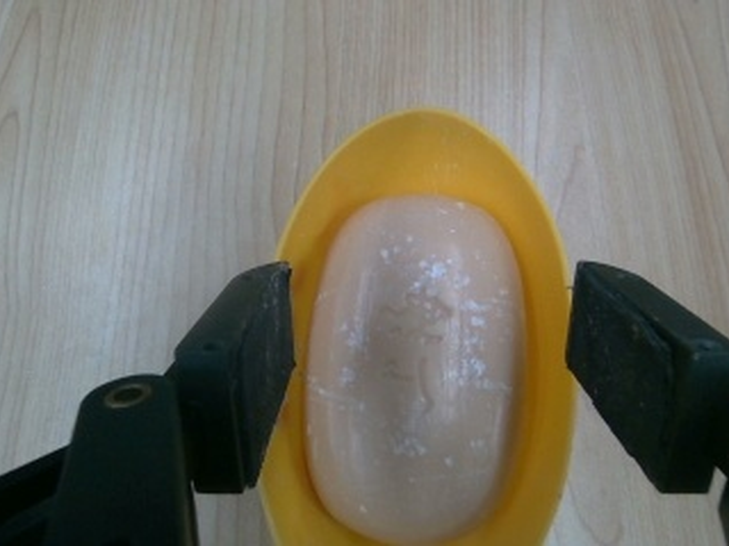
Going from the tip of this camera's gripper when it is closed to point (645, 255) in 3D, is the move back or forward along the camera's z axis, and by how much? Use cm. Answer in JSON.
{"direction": "forward", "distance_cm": 6.1}

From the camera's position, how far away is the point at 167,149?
0.648 feet

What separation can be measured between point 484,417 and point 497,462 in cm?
2.2

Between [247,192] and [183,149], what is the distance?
0.033m

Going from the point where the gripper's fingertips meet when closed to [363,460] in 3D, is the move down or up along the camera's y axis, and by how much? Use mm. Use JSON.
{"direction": "down", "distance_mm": 32}

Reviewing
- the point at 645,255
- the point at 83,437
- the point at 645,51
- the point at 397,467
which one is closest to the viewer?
the point at 83,437

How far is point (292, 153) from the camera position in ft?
0.633

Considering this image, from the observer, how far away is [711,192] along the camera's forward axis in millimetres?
178

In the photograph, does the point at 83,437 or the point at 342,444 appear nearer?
the point at 83,437

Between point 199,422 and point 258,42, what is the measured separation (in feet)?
0.601

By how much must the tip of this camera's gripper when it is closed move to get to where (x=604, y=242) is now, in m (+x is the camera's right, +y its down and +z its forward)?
(0.072, -0.018, 0.063)

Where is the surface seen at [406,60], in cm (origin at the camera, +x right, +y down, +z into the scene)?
(1.8, -8.7, 20.2)

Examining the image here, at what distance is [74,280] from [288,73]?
11.4cm

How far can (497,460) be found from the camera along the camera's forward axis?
0.115 meters

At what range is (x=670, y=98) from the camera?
0.189 metres

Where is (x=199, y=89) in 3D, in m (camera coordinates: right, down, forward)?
(-0.066, -0.074, 0.204)

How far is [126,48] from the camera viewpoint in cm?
21.2

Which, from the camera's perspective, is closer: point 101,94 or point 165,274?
point 165,274

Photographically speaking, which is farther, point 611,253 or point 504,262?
point 611,253

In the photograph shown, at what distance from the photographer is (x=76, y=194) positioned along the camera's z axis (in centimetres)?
19.6

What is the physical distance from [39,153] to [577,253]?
0.690 ft

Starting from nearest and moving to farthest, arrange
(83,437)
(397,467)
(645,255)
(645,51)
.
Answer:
(83,437)
(397,467)
(645,255)
(645,51)

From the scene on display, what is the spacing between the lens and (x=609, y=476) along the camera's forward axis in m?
0.156

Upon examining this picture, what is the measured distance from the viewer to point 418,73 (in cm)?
19.9

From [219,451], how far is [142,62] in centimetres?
19.3

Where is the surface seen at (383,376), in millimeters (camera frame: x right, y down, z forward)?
(4, 22, 103)

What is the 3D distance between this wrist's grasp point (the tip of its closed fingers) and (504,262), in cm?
2.1
